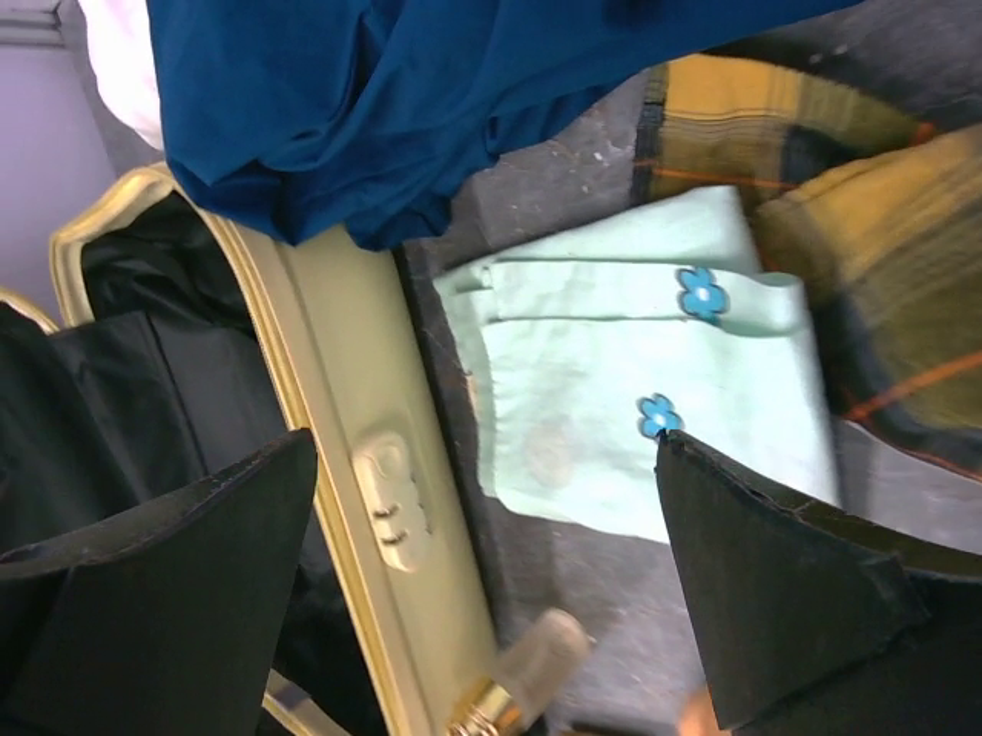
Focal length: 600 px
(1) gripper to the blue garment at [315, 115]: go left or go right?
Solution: left
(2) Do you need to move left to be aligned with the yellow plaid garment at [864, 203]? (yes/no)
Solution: no
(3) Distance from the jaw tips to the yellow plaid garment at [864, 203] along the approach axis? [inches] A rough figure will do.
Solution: 3
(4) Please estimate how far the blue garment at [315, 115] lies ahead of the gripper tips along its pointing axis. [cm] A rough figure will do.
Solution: 13
